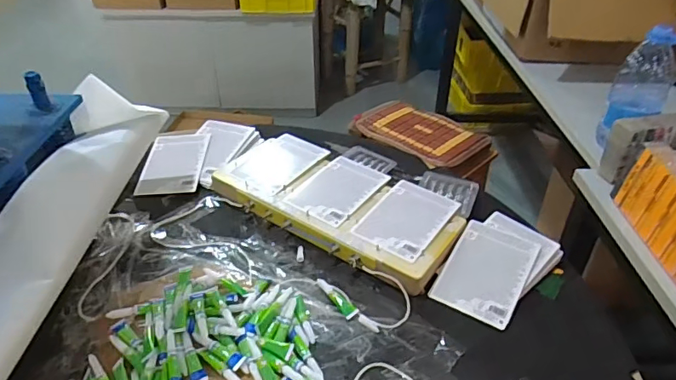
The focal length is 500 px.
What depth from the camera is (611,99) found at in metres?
1.027

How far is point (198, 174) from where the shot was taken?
0.919 m

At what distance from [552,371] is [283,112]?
87.47 inches

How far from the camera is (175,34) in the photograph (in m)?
2.560

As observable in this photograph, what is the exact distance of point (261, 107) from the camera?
2.652 m

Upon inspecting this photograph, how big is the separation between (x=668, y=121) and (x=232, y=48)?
206.5 cm

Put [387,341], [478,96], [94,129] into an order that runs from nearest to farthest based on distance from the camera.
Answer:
1. [387,341]
2. [94,129]
3. [478,96]

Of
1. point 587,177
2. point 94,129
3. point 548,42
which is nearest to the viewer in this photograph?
point 94,129

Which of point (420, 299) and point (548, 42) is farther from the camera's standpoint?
point (548, 42)

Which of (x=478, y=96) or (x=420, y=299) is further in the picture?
(x=478, y=96)

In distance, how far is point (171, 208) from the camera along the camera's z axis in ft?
2.845

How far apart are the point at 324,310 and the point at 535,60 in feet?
3.385

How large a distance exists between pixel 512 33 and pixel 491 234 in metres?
0.860

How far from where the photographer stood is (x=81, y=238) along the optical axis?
594 millimetres

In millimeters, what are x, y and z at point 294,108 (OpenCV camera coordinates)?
(-235, -436, 2654)

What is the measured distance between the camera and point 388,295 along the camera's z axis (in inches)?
28.42

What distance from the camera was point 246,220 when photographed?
844 millimetres

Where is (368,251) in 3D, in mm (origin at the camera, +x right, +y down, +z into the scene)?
(46, 93, 746)

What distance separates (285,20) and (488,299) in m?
1.994

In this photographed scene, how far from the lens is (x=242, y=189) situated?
85.6 centimetres

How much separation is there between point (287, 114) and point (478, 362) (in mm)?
2190

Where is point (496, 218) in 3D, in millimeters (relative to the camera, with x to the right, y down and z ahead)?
(263, 47, 821)

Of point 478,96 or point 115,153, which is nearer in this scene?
point 115,153
